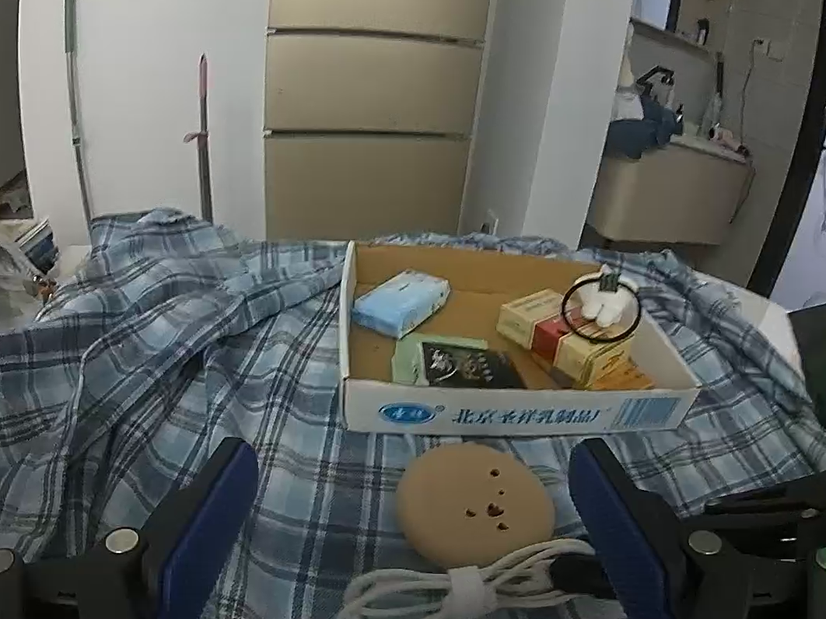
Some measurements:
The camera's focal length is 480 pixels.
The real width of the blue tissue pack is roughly 4 centimetres.
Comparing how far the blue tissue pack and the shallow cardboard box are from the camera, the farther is the shallow cardboard box.
